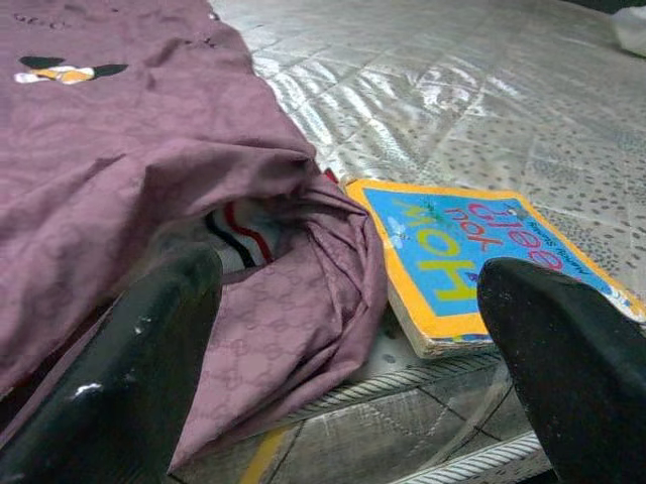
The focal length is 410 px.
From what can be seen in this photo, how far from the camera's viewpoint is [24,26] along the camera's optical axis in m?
0.661

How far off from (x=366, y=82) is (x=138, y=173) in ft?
1.659

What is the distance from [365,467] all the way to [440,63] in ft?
2.244

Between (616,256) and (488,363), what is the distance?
178 millimetres

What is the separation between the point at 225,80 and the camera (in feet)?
1.623

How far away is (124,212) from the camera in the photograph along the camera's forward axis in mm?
180

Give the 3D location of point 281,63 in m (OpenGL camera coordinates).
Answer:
(-0.074, 0.291, -0.667)

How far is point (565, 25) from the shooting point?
1.047m

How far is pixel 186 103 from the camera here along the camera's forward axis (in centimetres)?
45.7

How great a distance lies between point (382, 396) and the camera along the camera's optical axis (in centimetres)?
22.8

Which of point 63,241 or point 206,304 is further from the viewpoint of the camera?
point 63,241

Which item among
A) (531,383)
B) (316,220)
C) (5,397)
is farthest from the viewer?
(316,220)

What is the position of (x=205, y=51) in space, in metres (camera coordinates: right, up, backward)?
(-0.184, 0.287, -0.618)

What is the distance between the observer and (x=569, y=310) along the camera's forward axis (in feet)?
0.225

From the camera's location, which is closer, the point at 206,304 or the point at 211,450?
the point at 206,304

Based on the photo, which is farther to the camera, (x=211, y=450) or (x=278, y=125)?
(x=278, y=125)

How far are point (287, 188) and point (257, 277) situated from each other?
55mm

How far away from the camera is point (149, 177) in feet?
0.608

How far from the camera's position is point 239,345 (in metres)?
0.202

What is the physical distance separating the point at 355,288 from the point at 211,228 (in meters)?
0.107

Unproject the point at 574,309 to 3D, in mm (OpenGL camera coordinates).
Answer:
(42, -12, -68)

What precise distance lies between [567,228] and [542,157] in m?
0.134

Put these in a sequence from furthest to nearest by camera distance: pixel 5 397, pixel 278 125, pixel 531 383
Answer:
1. pixel 278 125
2. pixel 5 397
3. pixel 531 383
